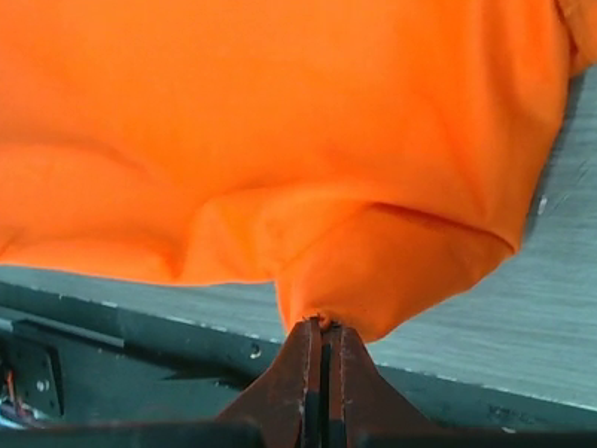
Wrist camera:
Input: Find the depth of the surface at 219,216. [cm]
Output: 32.0
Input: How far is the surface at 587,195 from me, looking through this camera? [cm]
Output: 24.0
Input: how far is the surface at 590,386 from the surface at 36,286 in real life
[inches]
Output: 17.7
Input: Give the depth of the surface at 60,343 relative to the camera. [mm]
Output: 508
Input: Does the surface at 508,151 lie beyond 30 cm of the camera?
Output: No.
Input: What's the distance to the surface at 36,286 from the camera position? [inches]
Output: 20.5
